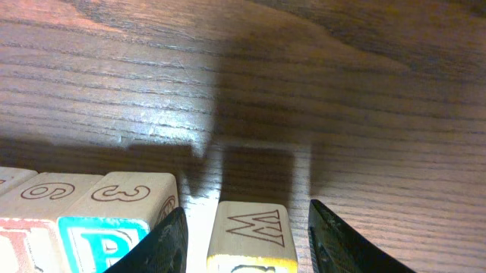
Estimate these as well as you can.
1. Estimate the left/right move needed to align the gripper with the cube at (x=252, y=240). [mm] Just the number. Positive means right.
+4
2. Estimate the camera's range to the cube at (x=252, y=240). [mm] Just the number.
85
